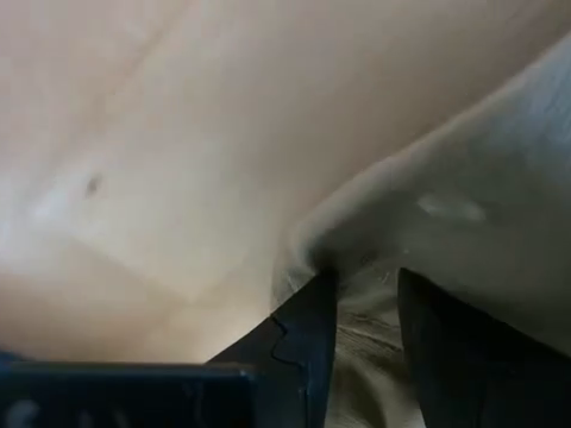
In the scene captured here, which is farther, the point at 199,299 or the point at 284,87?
the point at 199,299

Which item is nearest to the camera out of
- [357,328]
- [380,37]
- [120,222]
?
[380,37]

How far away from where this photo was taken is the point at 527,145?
75mm

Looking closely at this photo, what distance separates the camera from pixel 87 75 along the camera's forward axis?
0.223 feet

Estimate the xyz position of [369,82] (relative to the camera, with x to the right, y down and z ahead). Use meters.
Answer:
(0.016, -0.024, 0.070)

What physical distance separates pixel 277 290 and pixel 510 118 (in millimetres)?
69

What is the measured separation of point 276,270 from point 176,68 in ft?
0.177

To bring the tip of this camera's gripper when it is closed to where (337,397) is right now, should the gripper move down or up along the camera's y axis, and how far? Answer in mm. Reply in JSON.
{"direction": "down", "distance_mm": 37}

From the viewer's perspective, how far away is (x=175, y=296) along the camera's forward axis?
0.104 meters

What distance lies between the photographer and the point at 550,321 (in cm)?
9.9

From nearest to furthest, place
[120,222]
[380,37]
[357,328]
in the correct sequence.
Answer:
[380,37]
[120,222]
[357,328]

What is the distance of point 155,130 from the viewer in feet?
0.245

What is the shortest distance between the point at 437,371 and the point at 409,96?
5.3 cm

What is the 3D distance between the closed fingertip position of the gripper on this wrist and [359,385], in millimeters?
34

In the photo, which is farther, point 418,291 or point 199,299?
point 199,299

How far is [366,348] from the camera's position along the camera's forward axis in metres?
0.112

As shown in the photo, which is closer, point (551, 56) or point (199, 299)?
point (551, 56)

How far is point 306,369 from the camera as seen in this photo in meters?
0.070

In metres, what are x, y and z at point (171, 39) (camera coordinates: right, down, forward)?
(-0.018, -0.028, 0.065)

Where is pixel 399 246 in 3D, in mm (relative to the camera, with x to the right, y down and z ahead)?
(28, 8, 94)

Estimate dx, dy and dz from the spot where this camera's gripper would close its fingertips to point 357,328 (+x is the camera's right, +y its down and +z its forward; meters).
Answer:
(0.001, 0.013, 0.002)

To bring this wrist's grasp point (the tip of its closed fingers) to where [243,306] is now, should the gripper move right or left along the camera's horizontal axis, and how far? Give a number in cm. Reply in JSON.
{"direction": "left", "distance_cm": 3.1}

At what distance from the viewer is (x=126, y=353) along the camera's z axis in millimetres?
119

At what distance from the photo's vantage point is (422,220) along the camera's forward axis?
0.089 metres

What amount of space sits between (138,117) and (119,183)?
1.6 cm

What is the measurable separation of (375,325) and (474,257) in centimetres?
3.4
